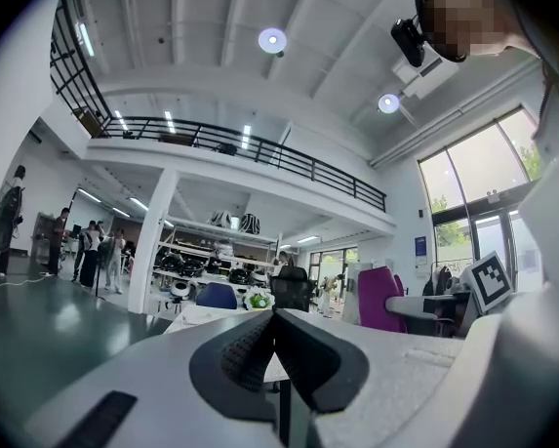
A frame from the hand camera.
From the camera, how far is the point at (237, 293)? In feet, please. 8.7 feet
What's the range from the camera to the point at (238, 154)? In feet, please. 9.5 feet
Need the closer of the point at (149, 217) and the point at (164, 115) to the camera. the point at (149, 217)
